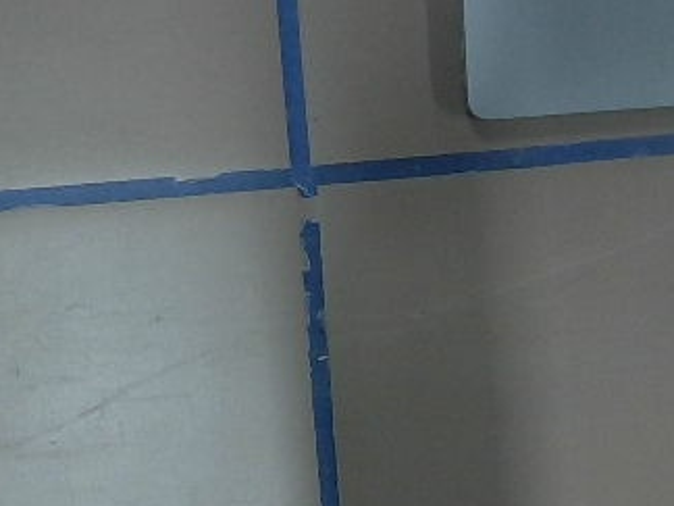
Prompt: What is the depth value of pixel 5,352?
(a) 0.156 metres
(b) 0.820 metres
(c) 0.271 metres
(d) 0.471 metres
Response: d

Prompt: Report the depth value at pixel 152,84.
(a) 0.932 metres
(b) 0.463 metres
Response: b

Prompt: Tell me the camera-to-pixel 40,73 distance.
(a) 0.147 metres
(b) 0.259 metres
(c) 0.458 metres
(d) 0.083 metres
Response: c

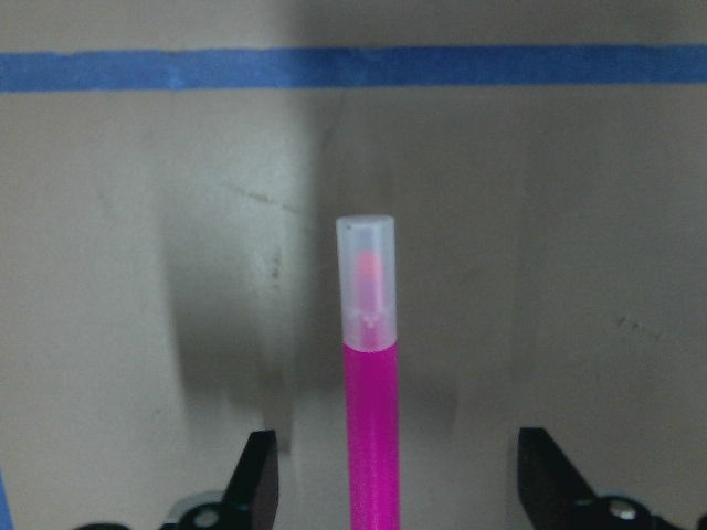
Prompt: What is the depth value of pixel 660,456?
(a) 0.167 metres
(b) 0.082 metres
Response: a

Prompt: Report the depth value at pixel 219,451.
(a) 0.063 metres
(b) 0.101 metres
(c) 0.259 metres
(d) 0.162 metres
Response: d

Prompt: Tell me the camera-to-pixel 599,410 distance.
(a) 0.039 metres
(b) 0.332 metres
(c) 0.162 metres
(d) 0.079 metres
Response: c

